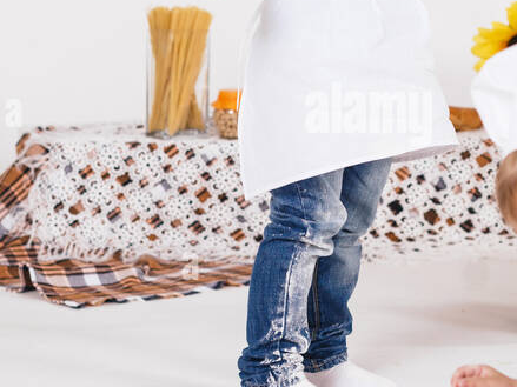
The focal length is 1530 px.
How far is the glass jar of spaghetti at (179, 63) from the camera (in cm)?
338.3
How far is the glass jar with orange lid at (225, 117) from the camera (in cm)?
338.3
